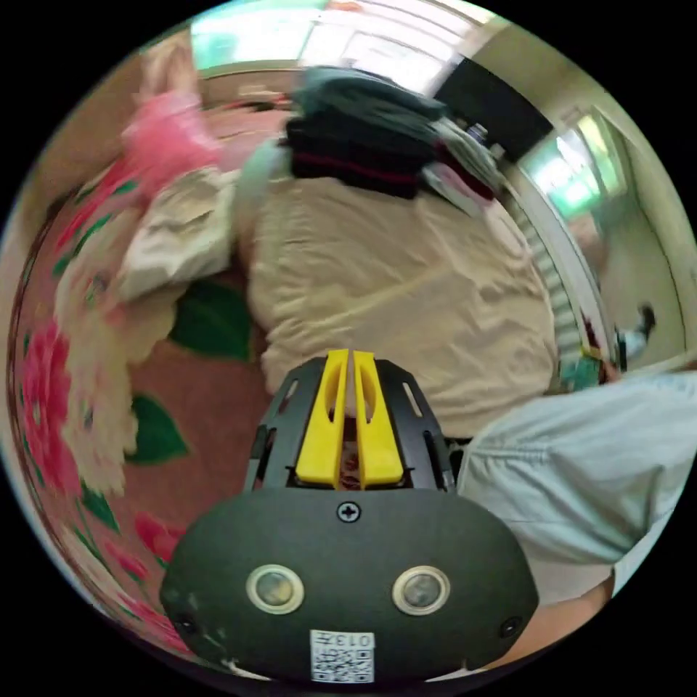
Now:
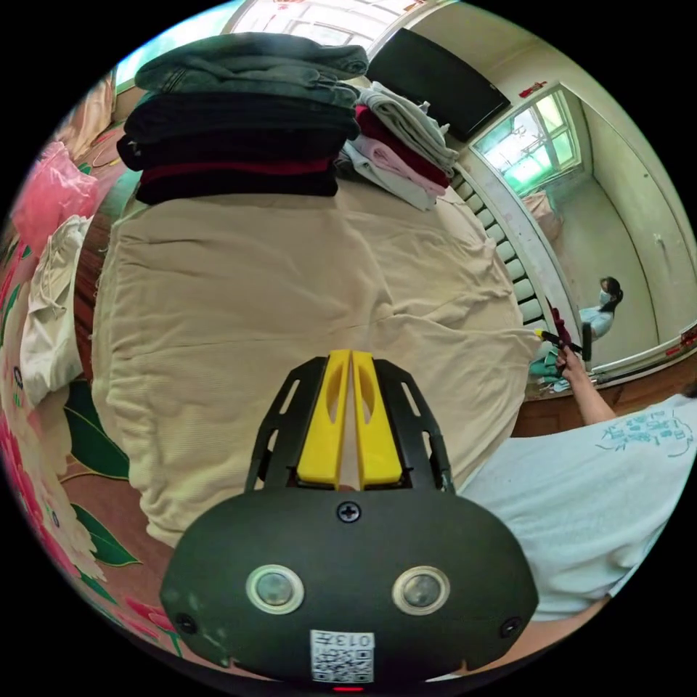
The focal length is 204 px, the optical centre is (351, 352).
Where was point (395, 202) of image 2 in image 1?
[454, 210]
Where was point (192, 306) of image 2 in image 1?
[339, 241]
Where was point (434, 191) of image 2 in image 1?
[484, 204]
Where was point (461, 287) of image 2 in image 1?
[500, 275]
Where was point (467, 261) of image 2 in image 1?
[506, 259]
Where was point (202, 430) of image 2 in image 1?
[342, 303]
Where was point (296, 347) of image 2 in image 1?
[400, 276]
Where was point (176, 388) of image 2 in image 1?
[329, 278]
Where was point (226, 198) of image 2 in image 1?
[347, 188]
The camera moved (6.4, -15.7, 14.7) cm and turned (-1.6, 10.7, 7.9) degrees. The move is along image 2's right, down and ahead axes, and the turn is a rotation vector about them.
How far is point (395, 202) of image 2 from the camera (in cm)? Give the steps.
Match in image 1: (454, 210)
Lens distortion: too large to triangulate
Estimated depth ≈ 43.5 cm
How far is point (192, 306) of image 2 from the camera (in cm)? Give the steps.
Match in image 1: (339, 241)
Lens distortion: too large to triangulate
Estimated depth ≈ 18.3 cm
